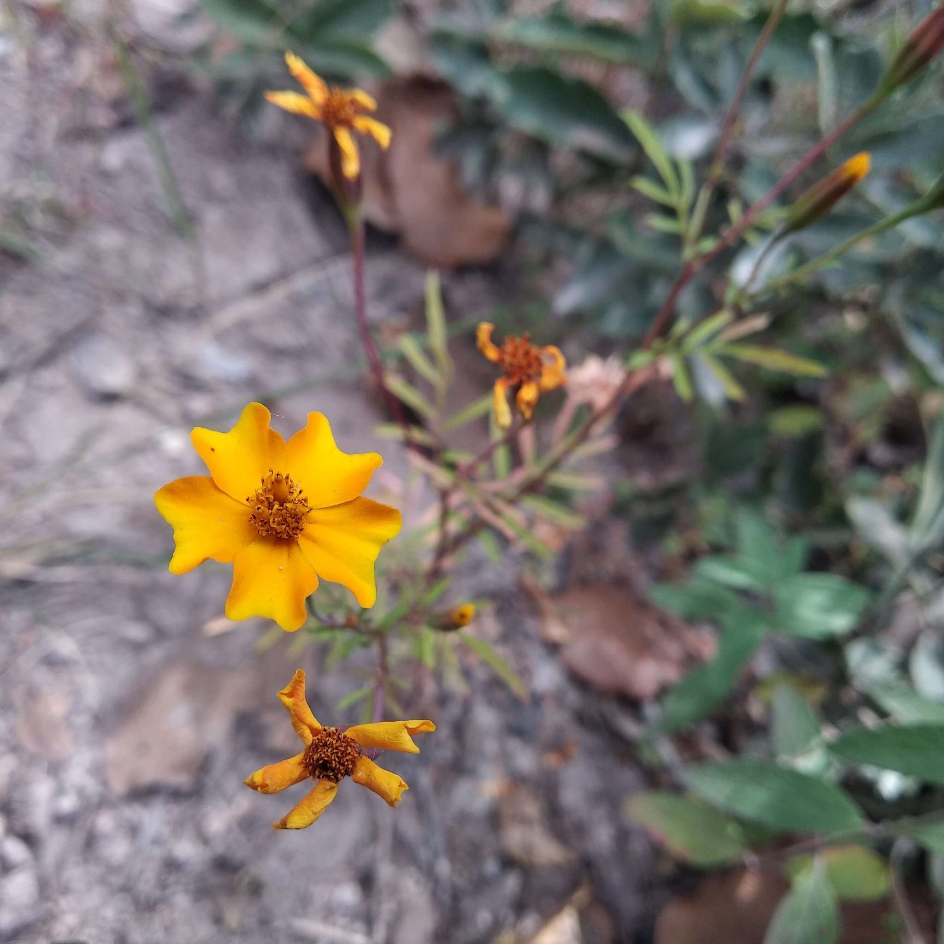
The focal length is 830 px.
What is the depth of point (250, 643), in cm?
16.7
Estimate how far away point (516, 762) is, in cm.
17.6
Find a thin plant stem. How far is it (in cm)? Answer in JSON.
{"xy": [752, 216], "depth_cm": 12.1}
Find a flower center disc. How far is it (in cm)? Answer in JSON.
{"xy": [279, 507], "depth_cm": 9.9}
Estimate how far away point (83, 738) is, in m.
0.146
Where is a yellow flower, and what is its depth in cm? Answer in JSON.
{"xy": [278, 516], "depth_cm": 9.9}
